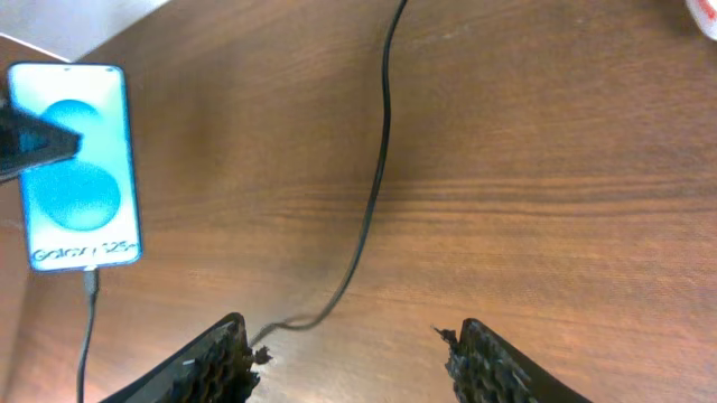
Input: Looking at the image, how far left or right of the fingertips is the phone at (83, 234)? In inches, please. Round it.
Output: 8 inches to the left
Input: Range to the phone? In inches, please. Round it.
Output: 11 inches
